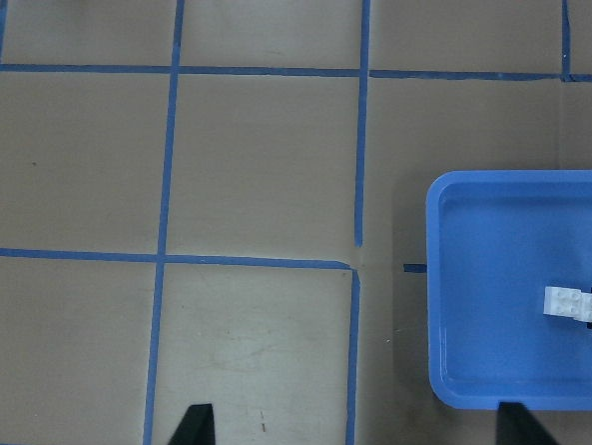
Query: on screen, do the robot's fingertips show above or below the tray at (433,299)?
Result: Below.
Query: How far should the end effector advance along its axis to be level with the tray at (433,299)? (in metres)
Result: 0.352 metres.
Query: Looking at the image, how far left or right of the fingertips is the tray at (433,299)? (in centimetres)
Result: Right 11.2 centimetres.
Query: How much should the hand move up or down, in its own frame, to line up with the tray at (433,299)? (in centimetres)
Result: Down 4.4 centimetres.
